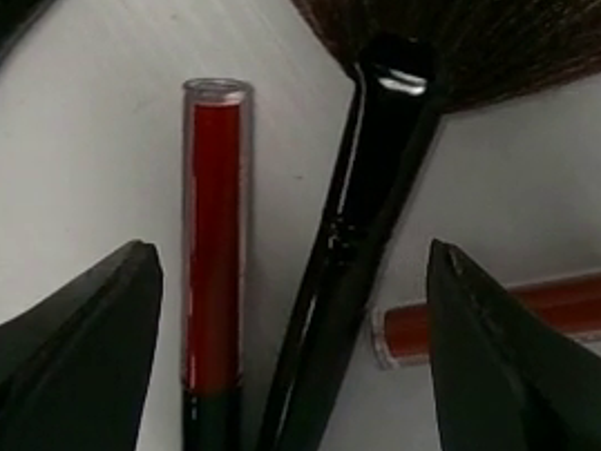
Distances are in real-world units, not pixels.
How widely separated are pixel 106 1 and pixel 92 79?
0.056 feet

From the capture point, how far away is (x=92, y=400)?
0.365ft

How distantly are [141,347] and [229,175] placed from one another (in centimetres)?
4.7

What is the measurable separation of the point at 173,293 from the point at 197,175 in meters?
0.034

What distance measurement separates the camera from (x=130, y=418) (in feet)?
0.426

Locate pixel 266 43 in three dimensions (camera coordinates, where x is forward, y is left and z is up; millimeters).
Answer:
(171, 7, 36)

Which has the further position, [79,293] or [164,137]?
[164,137]

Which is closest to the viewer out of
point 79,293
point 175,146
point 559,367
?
point 559,367

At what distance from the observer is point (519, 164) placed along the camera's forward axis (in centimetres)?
16.4

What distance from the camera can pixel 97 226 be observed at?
19.7cm

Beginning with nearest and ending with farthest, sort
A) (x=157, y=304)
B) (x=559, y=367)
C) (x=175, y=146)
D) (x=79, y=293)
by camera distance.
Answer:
(x=559, y=367) < (x=79, y=293) < (x=157, y=304) < (x=175, y=146)

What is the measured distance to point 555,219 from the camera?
165 mm

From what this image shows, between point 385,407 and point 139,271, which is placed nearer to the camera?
point 139,271

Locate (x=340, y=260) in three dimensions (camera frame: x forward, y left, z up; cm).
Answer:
(17.3, -0.8, -0.7)

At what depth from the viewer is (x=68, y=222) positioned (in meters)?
0.199

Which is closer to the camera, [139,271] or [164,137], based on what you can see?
[139,271]

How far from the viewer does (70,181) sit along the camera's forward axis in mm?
195

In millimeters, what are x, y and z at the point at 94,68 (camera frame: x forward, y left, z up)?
(184, 43, 33)

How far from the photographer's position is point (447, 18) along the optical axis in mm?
152

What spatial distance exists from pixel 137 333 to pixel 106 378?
1.9cm

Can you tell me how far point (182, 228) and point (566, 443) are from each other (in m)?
0.125

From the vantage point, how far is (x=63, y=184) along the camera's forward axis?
0.196 meters

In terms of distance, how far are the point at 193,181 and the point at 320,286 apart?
0.033m
